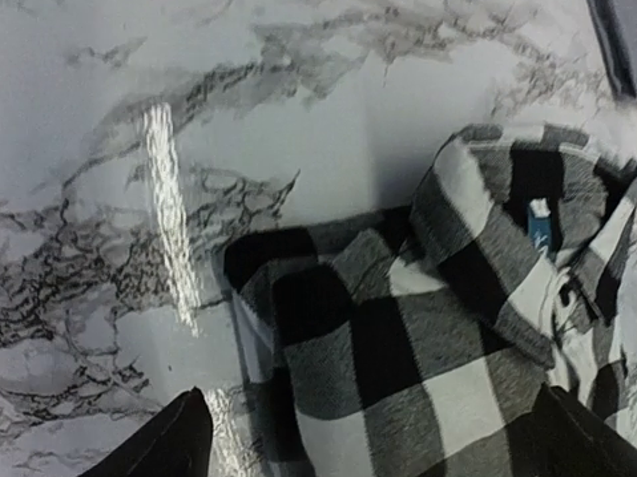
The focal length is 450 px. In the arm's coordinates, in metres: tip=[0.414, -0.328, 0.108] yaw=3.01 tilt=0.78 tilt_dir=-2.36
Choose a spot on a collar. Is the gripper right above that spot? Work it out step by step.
Collar: at (490, 170)
Going straight down, the gripper lands at: (290, 370)
Error right in the image ~ 0.093 m
Error up in the image ~ 0.074 m
Image right, in the arm's axes = (cos(yaw), sin(yaw)) = (cos(3.01), sin(3.01)) = (-0.991, 0.131)
Image up, in the arm's axes = (-sin(yaw), cos(yaw)) = (-0.131, -0.991)
Move = error right * image right + error up * image up = 0.093 * (-0.991, 0.131) + 0.074 * (-0.131, -0.991) = (-0.102, -0.061) m
New position = tip + move = (0.414, -0.328) + (-0.102, -0.061) = (0.312, -0.389) m
Distance to move = sqrt((-0.102)**2 + (-0.061)**2) = 0.119 m
Lined up (within 0.02 m)? 0.119 >= 0.02, so no
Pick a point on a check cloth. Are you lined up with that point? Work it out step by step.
Check cloth: at (404, 332)
Going straight down, the gripper lands at: (290, 370)
Error right in the image ~ 0.048 m
Error up in the image ~ 0.008 m
Image right, in the arm's axes = (cos(yaw), sin(yaw)) = (cos(3.01), sin(3.01)) = (-0.991, 0.131)
Image up, in the arm's axes = (-sin(yaw), cos(yaw)) = (-0.131, -0.991)
Move = error right * image right + error up * image up = 0.048 * (-0.991, 0.131) + 0.008 * (-0.131, -0.991) = (-0.049, -0.002) m
New position = tip + move = (0.414, -0.328) + (-0.049, -0.002) = (0.365, -0.330) m
Distance to move = sqrt((-0.049)**2 + (-0.002)**2) = 0.049 m
Lined up (within 0.02 m)? 0.049 >= 0.02, so no
